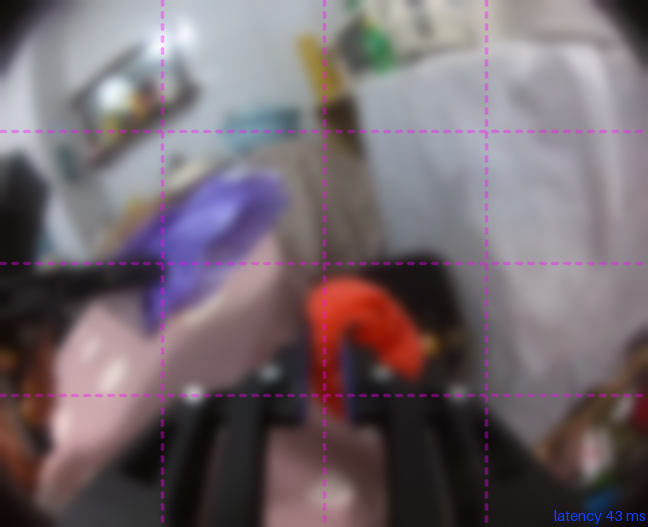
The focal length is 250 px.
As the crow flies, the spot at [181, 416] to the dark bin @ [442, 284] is 48 centimetres.
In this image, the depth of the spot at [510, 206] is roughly 24 centimetres.
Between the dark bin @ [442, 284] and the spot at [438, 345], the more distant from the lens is the spot at [438, 345].
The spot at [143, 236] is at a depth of 13 centimetres.
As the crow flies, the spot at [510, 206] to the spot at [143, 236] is 37 centimetres.
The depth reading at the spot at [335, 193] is 89 centimetres.
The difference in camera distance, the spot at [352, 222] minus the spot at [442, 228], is 54 centimetres.
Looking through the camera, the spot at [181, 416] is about 5 centimetres away.
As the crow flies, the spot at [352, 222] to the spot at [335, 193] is 14 centimetres.
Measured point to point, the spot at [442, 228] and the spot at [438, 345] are 29 centimetres apart.
